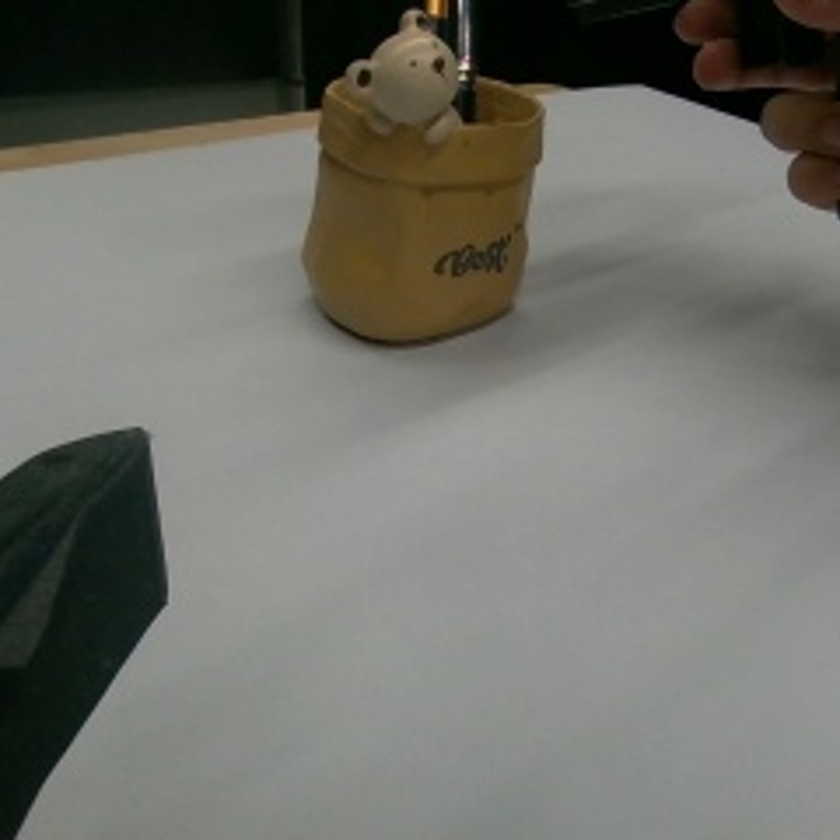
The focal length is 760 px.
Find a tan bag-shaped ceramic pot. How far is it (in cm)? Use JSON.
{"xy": [414, 243], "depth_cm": 25.3}
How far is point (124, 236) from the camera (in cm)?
33.2
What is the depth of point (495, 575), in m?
0.195
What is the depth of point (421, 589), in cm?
18.8
